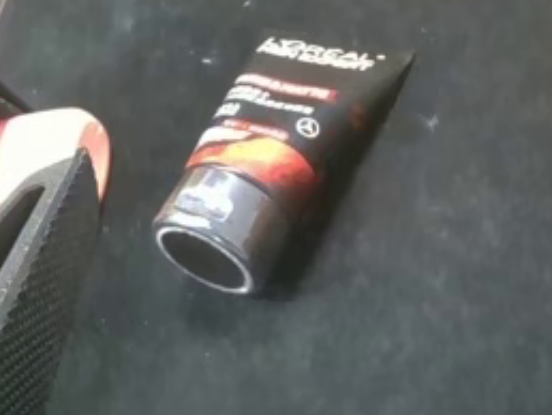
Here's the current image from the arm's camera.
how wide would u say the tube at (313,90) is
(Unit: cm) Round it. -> 5 cm
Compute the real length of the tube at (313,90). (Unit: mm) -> 118 mm
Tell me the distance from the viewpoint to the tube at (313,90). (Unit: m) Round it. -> 0.29 m
